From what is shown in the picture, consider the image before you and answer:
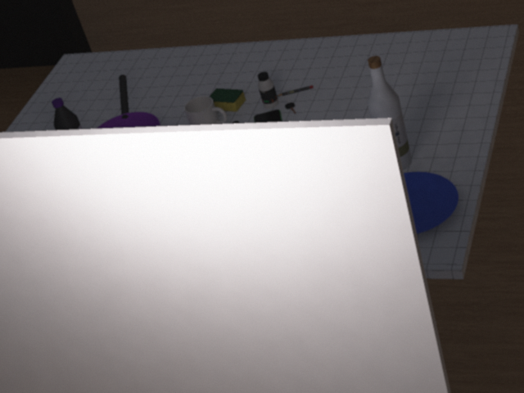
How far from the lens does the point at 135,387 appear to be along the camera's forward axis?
2.51 meters

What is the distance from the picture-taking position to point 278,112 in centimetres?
306.0

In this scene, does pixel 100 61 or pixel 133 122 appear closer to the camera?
pixel 133 122

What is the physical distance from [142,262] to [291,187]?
406 millimetres

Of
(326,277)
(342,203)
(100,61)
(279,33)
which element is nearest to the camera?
(342,203)

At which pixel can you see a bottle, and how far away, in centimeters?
[267, 91], 306.9 centimeters

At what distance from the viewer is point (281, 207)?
6.653 feet

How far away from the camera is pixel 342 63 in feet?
10.49

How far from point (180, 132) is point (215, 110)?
3.513ft

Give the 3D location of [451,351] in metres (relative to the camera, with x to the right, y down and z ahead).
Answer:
(0.557, 0.456, 3.294)

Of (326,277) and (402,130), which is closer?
(326,277)

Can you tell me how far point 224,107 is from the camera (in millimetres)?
3140

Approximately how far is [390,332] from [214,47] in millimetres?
1545

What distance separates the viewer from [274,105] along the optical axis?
122.04 inches

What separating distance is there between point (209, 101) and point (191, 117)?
0.08 meters

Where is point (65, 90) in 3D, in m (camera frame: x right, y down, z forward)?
(-0.609, -0.329, 3.480)

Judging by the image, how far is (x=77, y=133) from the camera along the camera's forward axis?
2.07 m

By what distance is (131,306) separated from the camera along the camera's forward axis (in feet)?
7.65

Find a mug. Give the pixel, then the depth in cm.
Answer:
[203,111], 302.9 cm
